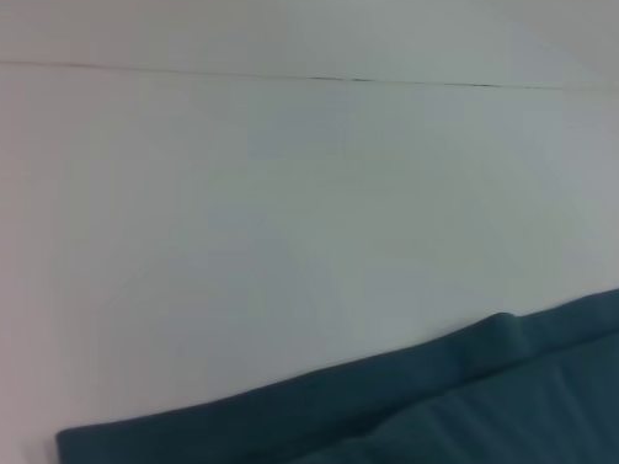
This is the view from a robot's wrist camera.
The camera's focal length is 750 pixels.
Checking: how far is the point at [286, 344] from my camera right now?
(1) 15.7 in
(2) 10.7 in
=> (2) 10.7 in
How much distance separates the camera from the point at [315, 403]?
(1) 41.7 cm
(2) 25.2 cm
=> (2) 25.2 cm
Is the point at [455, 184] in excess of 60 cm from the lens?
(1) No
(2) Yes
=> (1) No
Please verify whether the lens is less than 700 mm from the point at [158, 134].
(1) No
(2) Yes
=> (2) Yes
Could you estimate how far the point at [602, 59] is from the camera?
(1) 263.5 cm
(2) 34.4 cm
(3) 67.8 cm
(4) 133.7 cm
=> (3) 67.8 cm
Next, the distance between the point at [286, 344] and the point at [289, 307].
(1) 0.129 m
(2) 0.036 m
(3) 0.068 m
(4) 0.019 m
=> (4) 0.019 m
